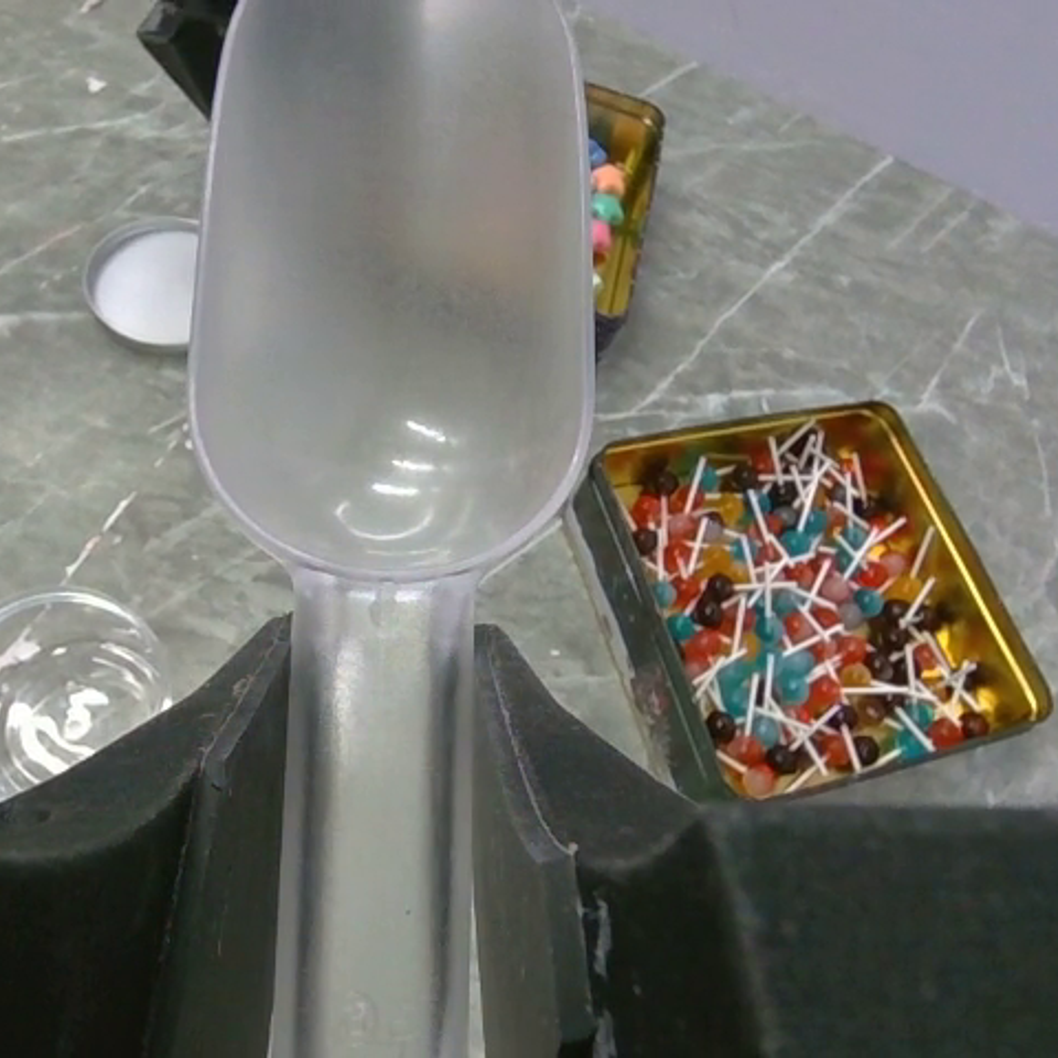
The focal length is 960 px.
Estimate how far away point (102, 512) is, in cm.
44.8
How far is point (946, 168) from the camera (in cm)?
64.8
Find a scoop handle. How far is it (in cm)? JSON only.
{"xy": [380, 699], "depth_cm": 12.8}
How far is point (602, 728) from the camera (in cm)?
43.9
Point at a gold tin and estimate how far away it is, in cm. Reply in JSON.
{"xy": [867, 430], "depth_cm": 49.6}
